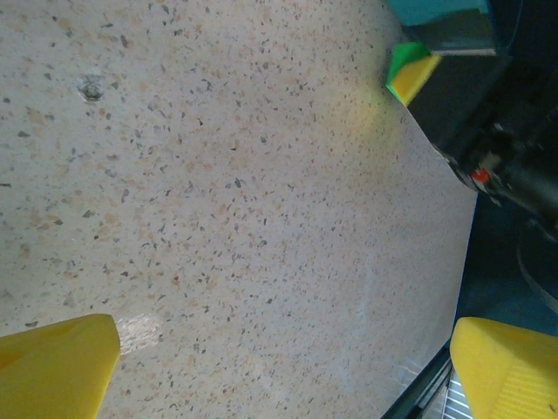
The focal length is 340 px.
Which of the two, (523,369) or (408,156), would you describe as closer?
(523,369)

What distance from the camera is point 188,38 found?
13.0 centimetres

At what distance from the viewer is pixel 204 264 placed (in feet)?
0.504

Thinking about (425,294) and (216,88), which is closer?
(216,88)

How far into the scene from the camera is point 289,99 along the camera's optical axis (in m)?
0.179

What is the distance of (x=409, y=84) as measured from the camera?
0.225m

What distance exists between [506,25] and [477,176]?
175 millimetres

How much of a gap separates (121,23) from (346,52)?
14.4 centimetres

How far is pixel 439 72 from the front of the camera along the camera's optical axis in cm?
20.8

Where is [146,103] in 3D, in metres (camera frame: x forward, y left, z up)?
(0.121, 0.048, 0.038)

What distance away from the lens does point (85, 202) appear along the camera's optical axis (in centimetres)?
11.1

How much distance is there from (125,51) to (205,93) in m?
0.034

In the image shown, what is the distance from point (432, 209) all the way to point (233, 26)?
1.117 ft

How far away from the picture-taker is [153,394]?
0.470ft

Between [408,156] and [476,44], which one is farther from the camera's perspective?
[408,156]

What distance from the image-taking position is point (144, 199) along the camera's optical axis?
0.126 metres

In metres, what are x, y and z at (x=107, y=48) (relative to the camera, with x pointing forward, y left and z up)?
(0.109, 0.055, 0.052)

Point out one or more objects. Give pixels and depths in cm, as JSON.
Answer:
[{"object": "small dark pit", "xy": [90, 88], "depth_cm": 10.7}]
